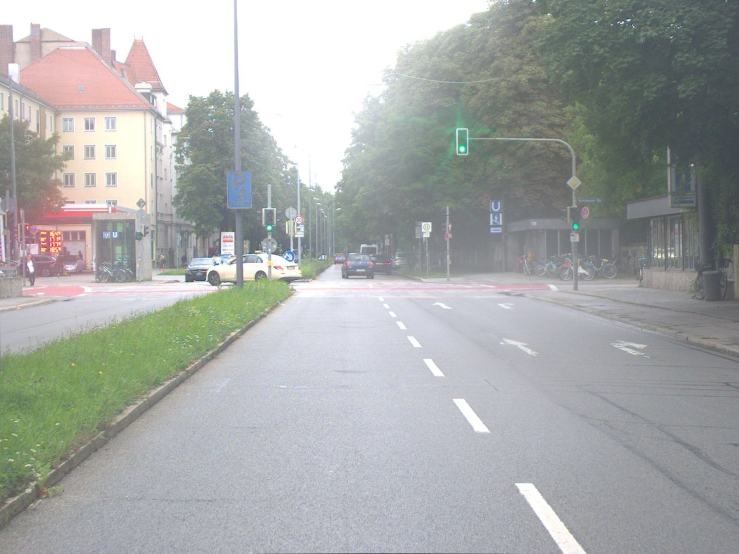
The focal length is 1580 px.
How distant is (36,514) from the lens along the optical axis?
9.01 meters

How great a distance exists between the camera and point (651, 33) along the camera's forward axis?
28.1 m

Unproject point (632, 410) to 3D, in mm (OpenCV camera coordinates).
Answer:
(2528, 1274, 15193)

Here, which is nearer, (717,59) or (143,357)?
(143,357)

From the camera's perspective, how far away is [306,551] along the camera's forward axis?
7.99 metres

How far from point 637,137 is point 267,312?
341 inches

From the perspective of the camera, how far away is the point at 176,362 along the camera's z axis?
56.9 ft

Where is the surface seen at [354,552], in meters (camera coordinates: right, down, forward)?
(-0.08, 1.38, 7.99)

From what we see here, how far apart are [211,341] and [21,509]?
40.8 ft

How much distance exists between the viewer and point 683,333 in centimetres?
3025

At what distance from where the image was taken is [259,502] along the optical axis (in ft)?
31.6

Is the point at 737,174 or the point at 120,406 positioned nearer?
the point at 120,406

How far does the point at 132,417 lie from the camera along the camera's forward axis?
44.0 feet

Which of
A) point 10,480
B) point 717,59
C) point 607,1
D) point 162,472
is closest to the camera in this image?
point 10,480

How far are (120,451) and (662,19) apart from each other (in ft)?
61.0

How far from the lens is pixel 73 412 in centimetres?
1124

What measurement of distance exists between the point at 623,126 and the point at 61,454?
25450 millimetres

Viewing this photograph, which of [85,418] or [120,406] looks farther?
[120,406]

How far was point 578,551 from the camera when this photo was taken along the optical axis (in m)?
7.98

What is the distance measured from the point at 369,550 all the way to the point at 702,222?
1680 inches

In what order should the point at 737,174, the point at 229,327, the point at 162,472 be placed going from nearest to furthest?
the point at 162,472 → the point at 229,327 → the point at 737,174

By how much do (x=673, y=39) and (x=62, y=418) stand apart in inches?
761

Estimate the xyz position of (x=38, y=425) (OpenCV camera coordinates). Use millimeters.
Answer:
(-2301, 1026, 11016)
